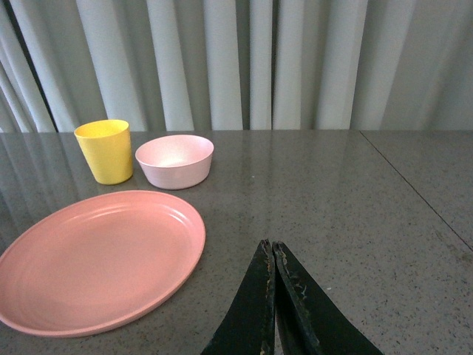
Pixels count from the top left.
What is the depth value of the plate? Approximately 12.0 inches.
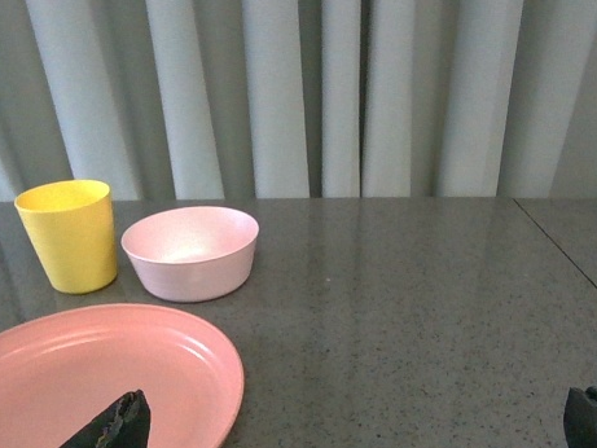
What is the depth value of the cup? Approximately 16.2 inches.
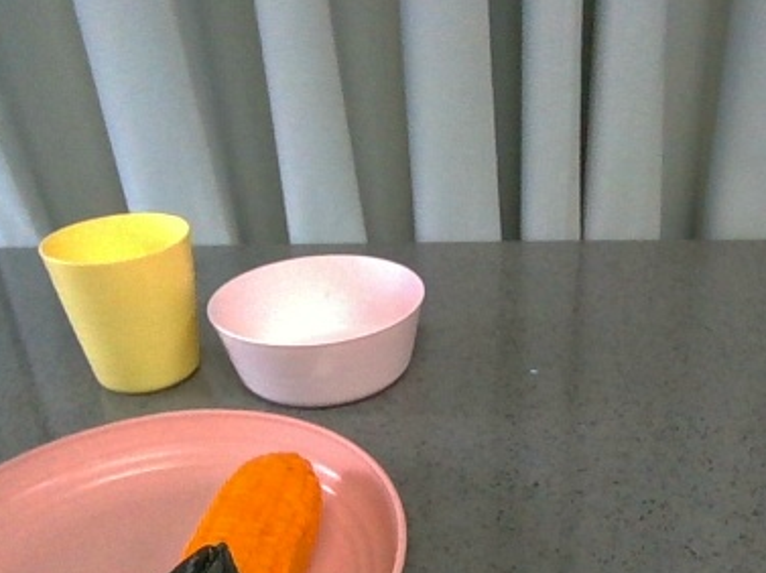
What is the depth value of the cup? Approximately 15.9 inches.
